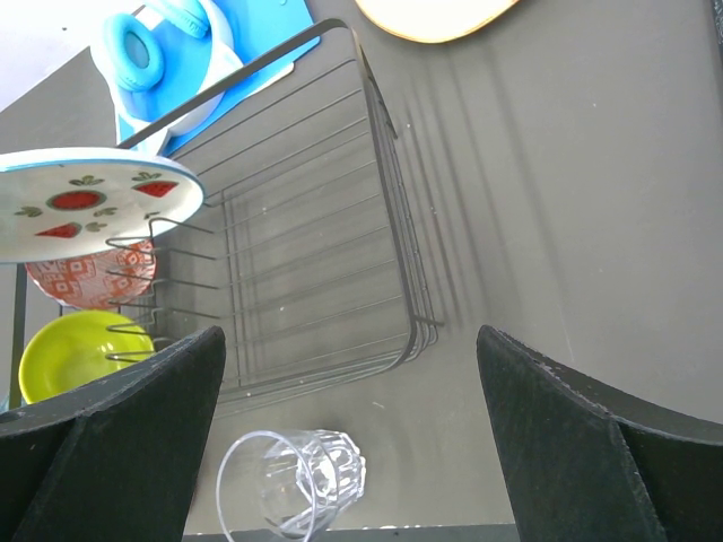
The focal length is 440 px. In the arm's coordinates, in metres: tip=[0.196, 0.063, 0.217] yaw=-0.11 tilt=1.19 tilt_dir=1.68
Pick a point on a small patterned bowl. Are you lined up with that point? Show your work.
Small patterned bowl: at (85, 282)
Spot straight below the gripper: (486, 365)
Error right in the image: about -0.387 m
Error up in the image: about 0.089 m
Image right, in the arm's axes = (cos(yaw), sin(yaw)) = (cos(-0.11), sin(-0.11)) = (0.994, -0.110)
Image up, in the arm's axes = (-sin(yaw), cos(yaw)) = (0.110, 0.994)
Move = error right * image right + error up * image up = -0.387 * (0.994, -0.110) + 0.089 * (0.110, 0.994) = (-0.375, 0.131) m
Goal = tip + move = (0.196, 0.063) + (-0.375, 0.131) = (-0.179, 0.194) m
Distance to move = sqrt((-0.375)^2 + 0.131^2) = 0.397 m
Lined up (within 0.02 m)? 0.397 >= 0.02, so no
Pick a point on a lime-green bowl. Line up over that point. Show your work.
Lime-green bowl: at (73, 356)
Spot straight below the gripper: (486, 365)
Error right in the image: about -0.370 m
Error up in the image: about 0.013 m
Image right, in the arm's axes = (cos(yaw), sin(yaw)) = (cos(-0.11), sin(-0.11)) = (0.994, -0.110)
Image up, in the arm's axes = (-sin(yaw), cos(yaw)) = (0.110, 0.994)
Move = error right * image right + error up * image up = -0.370 * (0.994, -0.110) + 0.013 * (0.110, 0.994) = (-0.366, 0.054) m
Goal = tip + move = (0.196, 0.063) + (-0.366, 0.054) = (-0.170, 0.117) m
Distance to move = sqrt((-0.366)^2 + 0.054^2) = 0.370 m
Lined up already (within 0.02 m)? 0.370 >= 0.02, so no
